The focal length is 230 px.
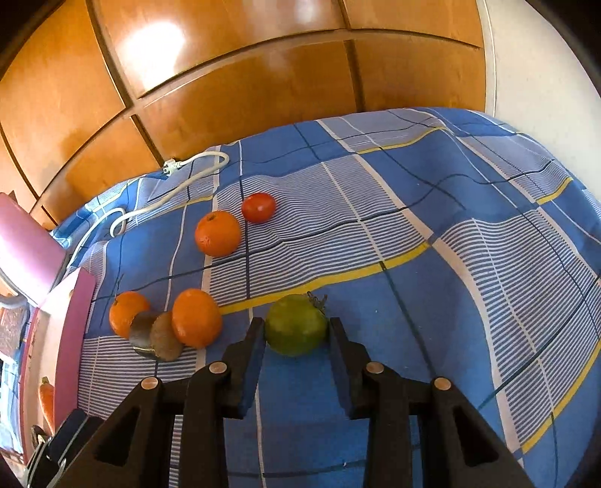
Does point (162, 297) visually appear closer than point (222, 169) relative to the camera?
Yes

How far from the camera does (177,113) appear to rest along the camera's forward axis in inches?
11.83

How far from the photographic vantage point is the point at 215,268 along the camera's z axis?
0.605 ft

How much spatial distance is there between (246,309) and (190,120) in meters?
0.36

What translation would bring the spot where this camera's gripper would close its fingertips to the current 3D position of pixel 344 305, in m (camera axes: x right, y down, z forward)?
(0.028, -0.010, 0.006)

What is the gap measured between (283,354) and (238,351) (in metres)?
0.03

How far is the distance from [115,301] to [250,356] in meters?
0.14

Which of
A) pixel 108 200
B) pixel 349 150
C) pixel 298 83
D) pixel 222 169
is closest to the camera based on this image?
pixel 349 150

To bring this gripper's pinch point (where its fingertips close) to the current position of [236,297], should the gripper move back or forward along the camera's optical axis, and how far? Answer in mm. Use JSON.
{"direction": "forward", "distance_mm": 30}

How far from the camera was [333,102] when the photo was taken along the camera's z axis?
1.118 feet

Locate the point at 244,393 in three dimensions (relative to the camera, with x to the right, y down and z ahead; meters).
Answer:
(-0.017, 0.045, 0.069)

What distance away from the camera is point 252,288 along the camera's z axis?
0.16m

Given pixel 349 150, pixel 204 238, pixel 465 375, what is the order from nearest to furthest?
1. pixel 465 375
2. pixel 204 238
3. pixel 349 150

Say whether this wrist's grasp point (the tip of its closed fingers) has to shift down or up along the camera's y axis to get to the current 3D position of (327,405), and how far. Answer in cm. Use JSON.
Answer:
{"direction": "down", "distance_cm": 3.6}

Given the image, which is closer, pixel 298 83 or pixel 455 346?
pixel 455 346

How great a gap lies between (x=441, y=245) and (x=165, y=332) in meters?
0.18

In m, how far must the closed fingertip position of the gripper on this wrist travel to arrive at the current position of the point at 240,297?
0.05

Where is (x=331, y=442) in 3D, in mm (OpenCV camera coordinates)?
(17, 86, 85)

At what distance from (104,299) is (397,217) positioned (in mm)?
307

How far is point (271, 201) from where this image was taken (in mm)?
196

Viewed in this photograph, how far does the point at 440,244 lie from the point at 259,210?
0.14 metres

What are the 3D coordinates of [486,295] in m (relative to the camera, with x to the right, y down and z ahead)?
(0.110, 0.020, 0.098)

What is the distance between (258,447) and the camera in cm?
8.9

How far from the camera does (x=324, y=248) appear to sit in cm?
16.8

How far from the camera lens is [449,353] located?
8.9cm

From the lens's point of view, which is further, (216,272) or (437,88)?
(437,88)

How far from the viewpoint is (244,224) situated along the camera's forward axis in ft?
0.68
